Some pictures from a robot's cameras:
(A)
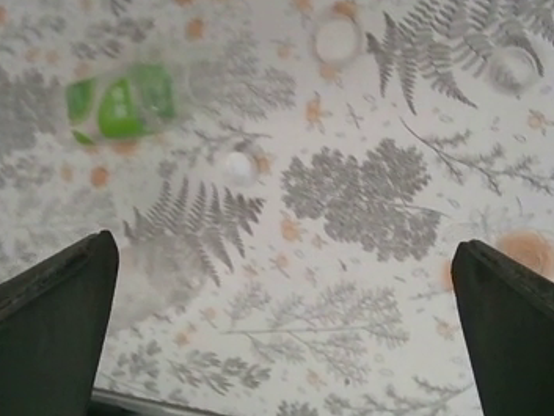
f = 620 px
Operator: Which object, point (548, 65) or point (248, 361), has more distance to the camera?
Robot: That's point (248, 361).
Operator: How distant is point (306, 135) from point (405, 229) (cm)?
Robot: That's roughly 10.6 cm.
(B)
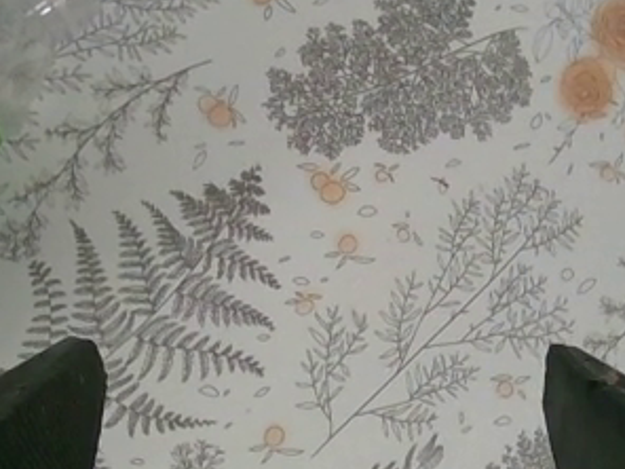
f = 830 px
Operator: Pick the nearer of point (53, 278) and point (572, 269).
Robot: Point (53, 278) is nearer the lens.
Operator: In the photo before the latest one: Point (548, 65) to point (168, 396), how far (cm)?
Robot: I get 42.8 cm.
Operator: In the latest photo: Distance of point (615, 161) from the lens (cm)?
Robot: Around 40.5 cm.
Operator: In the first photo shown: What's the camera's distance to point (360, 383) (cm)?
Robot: Close to 48.3 cm.
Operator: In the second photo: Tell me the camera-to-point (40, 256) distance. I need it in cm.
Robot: 34.0 cm.
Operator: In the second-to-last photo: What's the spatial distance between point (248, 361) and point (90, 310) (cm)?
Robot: Approximately 41.6 cm.
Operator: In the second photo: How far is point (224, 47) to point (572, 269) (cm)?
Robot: Looks like 19.2 cm.
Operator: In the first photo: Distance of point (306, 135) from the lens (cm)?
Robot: Somewhere near 48.4 cm.
